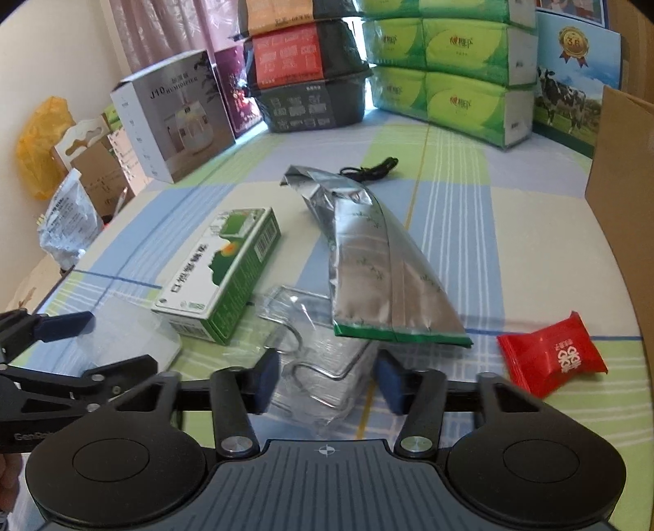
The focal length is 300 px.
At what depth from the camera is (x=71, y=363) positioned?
20.7cm

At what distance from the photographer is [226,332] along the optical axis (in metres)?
0.20

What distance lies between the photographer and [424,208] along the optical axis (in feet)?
0.85

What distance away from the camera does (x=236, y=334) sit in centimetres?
20.5

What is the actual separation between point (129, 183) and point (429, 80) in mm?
1006

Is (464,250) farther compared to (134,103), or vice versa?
(134,103)

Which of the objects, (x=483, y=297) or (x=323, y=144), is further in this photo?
(x=323, y=144)

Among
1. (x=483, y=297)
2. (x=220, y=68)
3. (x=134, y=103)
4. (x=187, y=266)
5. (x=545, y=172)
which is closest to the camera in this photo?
(x=483, y=297)

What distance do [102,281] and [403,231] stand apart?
12.72 inches

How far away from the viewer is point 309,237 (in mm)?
259

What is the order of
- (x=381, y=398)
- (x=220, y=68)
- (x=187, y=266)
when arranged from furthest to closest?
1. (x=220, y=68)
2. (x=187, y=266)
3. (x=381, y=398)

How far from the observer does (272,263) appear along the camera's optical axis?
24.7 centimetres

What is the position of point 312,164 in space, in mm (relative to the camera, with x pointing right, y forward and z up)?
(-16, 357, 146)

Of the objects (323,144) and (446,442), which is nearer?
(446,442)

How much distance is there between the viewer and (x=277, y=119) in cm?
43.9

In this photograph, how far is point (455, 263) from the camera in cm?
21.1

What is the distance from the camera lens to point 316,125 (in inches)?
17.07

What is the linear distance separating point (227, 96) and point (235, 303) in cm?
41.2

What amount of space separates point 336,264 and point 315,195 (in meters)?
0.10

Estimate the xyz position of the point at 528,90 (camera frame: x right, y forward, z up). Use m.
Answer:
(0.264, 0.274, 0.252)

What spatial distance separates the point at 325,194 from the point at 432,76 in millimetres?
296

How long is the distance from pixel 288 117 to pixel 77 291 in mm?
395

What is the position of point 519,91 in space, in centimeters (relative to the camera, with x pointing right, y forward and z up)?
(23.8, 26.6, 23.6)
